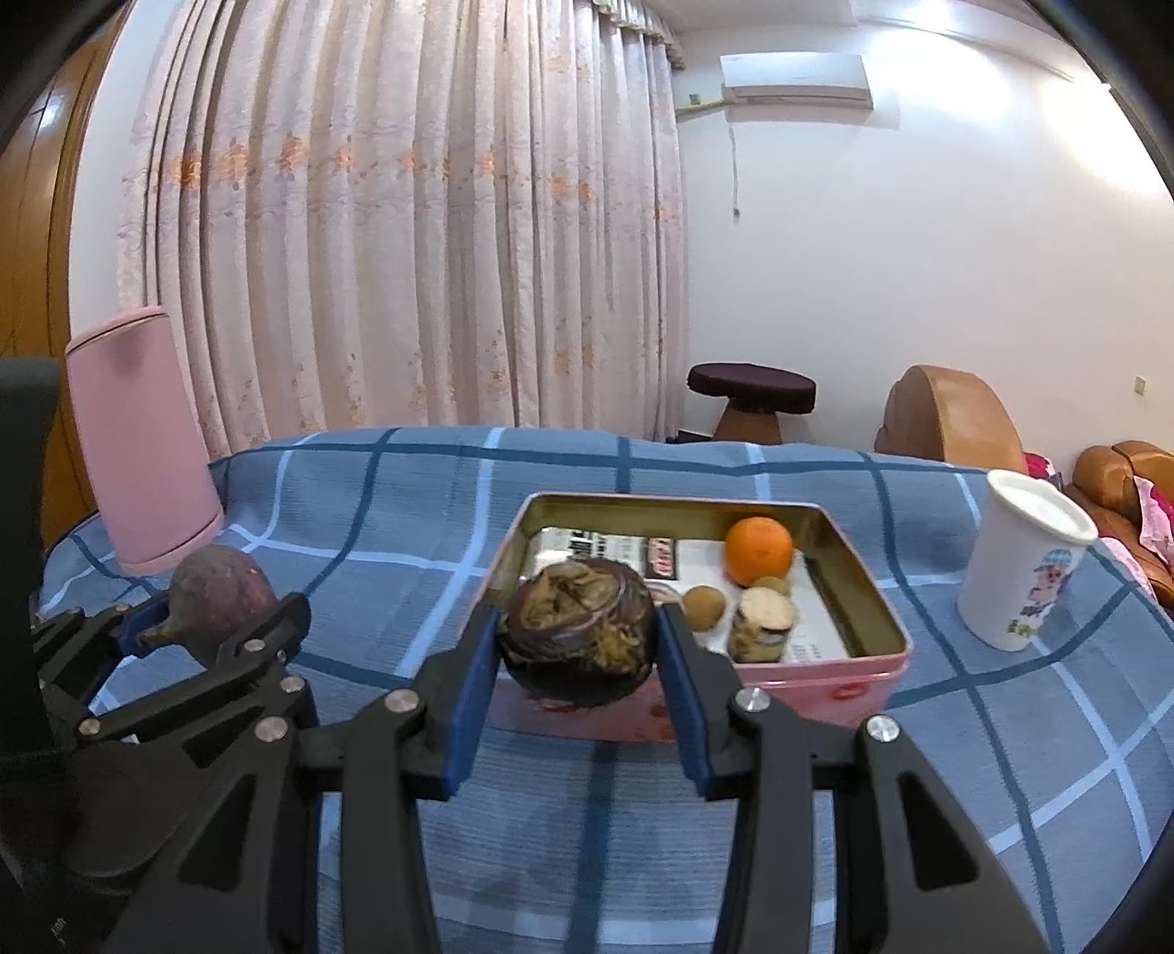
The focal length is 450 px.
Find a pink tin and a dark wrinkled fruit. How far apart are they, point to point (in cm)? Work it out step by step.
Pink tin: pixel (845, 690), depth: about 15.1 cm
Dark wrinkled fruit: pixel (577, 634), depth: about 10.1 cm
Gap in the image plane: about 12.3 cm
Depth gap = 15.1 - 10.1 = 5.0 cm
Distance = sqrt(gap in the image plane^2 + depth gap^2) = sqrt(12.3^2 + 5.0^2) = 13.3 cm
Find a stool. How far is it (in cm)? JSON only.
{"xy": [760, 392], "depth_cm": 179.0}
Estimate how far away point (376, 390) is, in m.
1.136
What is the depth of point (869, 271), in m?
1.700
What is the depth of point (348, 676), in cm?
20.4
